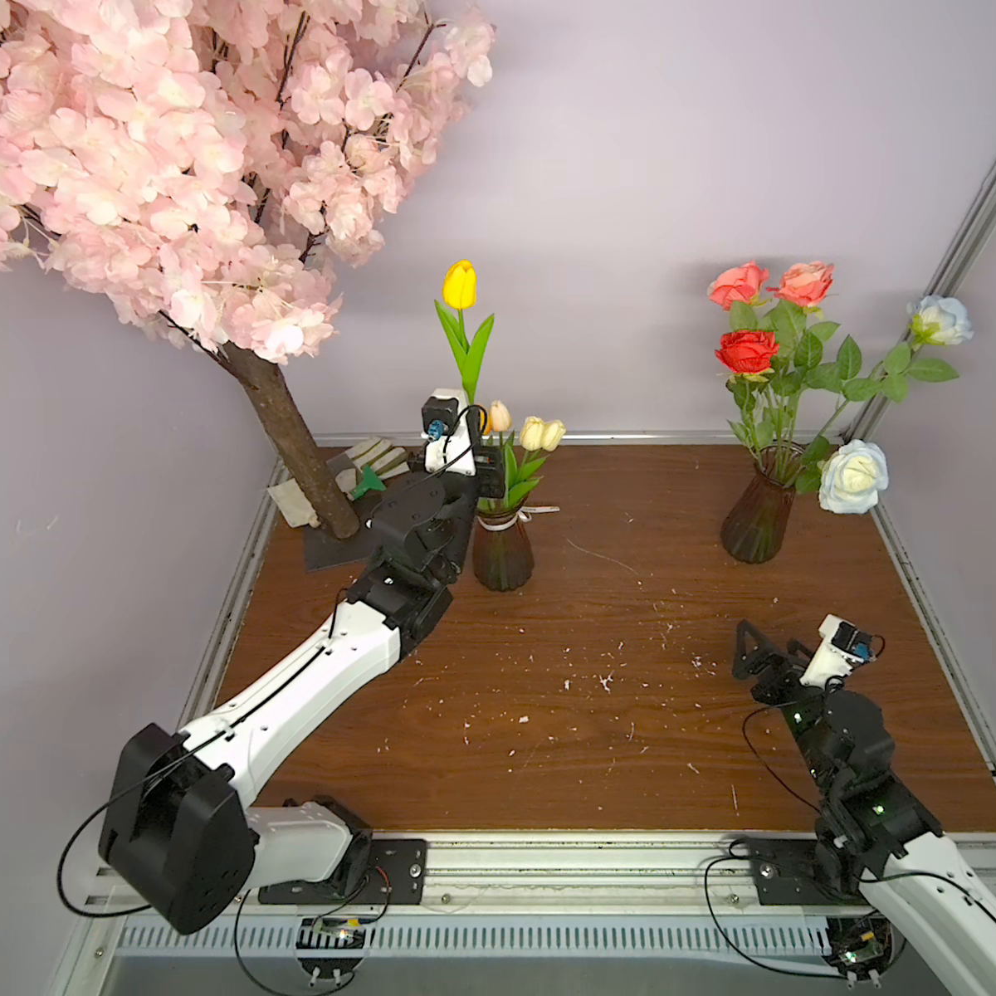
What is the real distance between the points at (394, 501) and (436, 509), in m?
0.041
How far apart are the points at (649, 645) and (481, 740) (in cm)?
29.4
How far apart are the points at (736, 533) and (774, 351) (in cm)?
33.4
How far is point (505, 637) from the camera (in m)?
0.966
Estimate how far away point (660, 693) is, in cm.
90.0
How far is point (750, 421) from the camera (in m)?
0.867
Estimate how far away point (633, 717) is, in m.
0.875
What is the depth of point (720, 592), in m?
1.007
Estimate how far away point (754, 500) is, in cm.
95.0
